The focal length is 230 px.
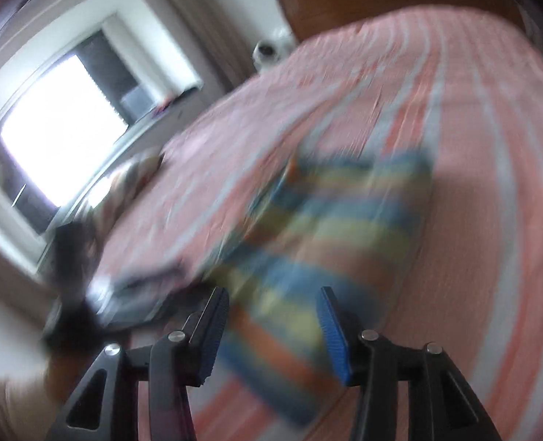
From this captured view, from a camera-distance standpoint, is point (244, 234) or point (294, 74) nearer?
point (244, 234)

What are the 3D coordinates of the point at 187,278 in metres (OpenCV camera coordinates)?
(-0.092, 0.062, 0.228)

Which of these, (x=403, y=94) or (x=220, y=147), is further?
(x=220, y=147)

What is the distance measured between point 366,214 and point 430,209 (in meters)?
0.060

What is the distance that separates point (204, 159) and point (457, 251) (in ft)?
1.497

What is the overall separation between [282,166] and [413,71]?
465 mm

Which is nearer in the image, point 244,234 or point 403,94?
point 244,234

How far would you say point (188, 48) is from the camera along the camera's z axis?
157.6 cm

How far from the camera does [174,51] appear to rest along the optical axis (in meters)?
1.569

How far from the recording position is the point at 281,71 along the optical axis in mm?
859

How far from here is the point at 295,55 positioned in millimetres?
1116

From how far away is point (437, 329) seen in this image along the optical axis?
101 mm

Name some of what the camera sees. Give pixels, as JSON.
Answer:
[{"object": "window", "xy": [59, 129]}]

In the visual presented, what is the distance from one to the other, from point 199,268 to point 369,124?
295 millimetres

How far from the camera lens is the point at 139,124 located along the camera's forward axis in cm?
201.0

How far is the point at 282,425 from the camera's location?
0.323 feet

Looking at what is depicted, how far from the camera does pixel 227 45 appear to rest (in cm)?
165.6

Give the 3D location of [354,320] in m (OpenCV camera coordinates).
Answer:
(0.035, 0.042, 0.084)
